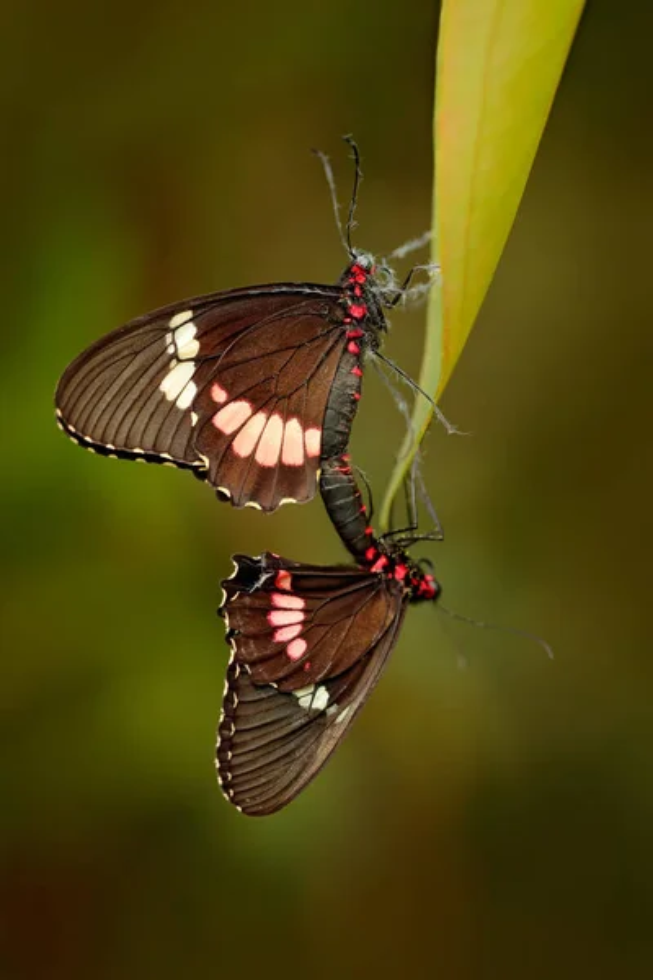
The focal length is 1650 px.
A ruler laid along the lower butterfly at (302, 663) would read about 3.5 centimetres.
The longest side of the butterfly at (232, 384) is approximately 3.9 centimetres.
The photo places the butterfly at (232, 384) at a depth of 19.1 centimetres.
